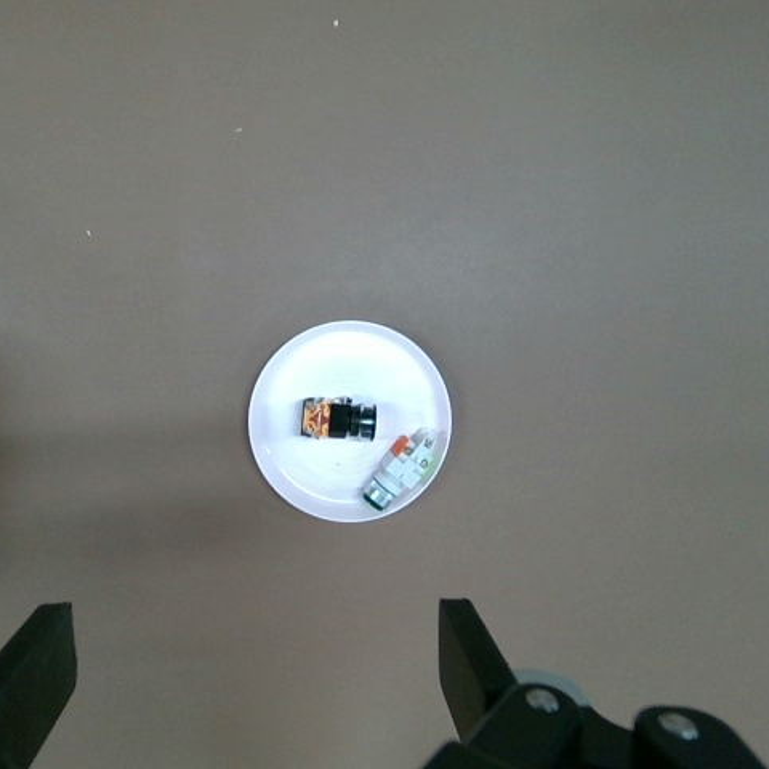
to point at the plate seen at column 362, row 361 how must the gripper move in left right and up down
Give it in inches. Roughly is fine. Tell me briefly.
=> Roughly 3 inches to the right and 1 inch up.
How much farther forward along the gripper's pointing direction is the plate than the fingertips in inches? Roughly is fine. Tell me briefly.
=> The plate: 16 inches.
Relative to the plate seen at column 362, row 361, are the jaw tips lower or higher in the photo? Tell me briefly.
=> In the photo, the jaw tips appear lower than the plate seen at column 362, row 361.
